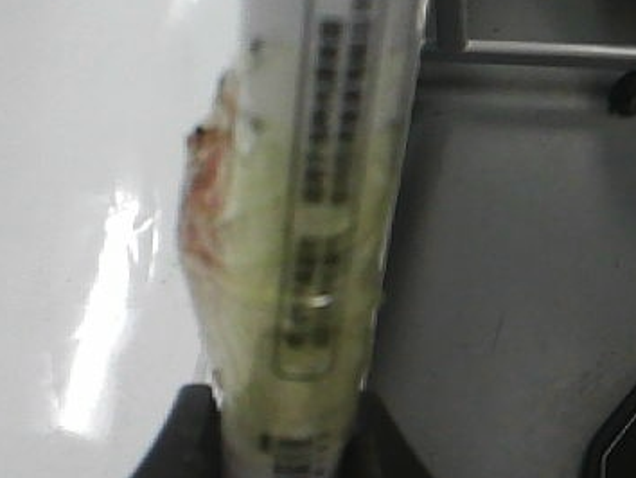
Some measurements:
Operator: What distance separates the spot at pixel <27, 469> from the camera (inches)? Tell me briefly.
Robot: The camera is 8.9 in from the spot at pixel <27, 469>.
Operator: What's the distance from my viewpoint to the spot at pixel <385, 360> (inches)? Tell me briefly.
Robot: I'd say 44.4 in.
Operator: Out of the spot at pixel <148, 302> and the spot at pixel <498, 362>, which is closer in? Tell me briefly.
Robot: Closer: the spot at pixel <148, 302>
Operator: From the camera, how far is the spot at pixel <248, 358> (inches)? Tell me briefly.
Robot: About 3.5 in.
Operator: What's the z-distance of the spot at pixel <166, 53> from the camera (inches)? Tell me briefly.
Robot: Close to 10.7 in.
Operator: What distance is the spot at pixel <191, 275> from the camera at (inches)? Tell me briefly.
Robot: The depth is 4.0 in.
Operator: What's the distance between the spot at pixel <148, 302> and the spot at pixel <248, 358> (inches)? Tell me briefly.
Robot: Around 6.5 in.
